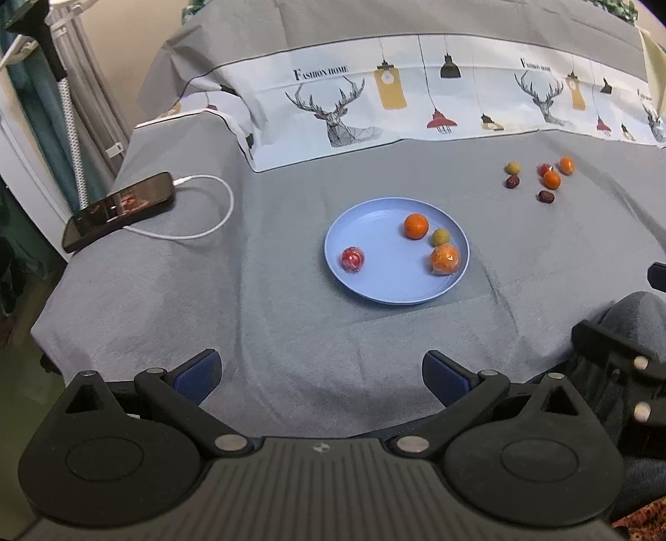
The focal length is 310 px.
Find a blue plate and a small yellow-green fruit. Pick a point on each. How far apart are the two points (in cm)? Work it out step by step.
Blue plate: at (396, 273), depth ~ 40.6 cm
Small yellow-green fruit: at (440, 237), depth ~ 41.4 cm
Gap across the image ~ 8.5 cm
Depth gap = 41.4 - 40.6 = 0.8 cm
Total distance = sqrt(gap across the image**2 + depth gap**2) = sqrt(8.5**2 + 0.8**2) = 8.5 cm
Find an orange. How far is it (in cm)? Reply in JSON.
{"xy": [417, 226], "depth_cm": 42.5}
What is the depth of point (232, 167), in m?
0.49
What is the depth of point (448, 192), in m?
0.50
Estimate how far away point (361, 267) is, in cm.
41.8
